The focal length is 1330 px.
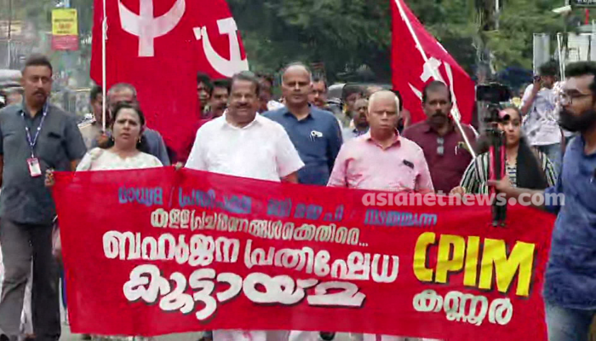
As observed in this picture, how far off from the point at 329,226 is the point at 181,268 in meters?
0.93

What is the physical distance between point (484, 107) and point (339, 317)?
5.71 feet

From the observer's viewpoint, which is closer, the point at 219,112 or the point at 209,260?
the point at 209,260

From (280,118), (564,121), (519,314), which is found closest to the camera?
(564,121)

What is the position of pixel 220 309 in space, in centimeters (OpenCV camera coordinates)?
(-46, 84, 802)

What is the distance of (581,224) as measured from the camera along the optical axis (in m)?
5.92

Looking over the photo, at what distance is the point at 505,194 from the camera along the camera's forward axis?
21.6 feet

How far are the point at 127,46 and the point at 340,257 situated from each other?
7.97ft

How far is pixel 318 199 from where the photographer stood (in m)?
7.99

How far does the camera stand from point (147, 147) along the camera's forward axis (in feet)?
29.2

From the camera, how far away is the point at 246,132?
8180mm

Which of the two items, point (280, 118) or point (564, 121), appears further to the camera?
point (280, 118)

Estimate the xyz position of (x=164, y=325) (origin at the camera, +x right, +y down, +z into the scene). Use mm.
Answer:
(-804, 932, 8031)

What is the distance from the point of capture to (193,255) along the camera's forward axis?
8.02 metres

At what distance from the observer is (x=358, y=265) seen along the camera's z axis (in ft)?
26.2

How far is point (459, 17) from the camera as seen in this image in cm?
4041

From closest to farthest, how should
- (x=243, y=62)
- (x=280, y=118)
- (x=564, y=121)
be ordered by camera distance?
(x=564, y=121)
(x=280, y=118)
(x=243, y=62)

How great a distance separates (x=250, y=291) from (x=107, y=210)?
0.99m

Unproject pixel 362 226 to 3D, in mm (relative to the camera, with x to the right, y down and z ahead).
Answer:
(385, 334, 7969)

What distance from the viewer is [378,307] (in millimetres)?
7980

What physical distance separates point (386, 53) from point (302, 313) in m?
36.1

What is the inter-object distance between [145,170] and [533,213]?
2.32 meters

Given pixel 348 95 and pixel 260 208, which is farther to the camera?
pixel 348 95
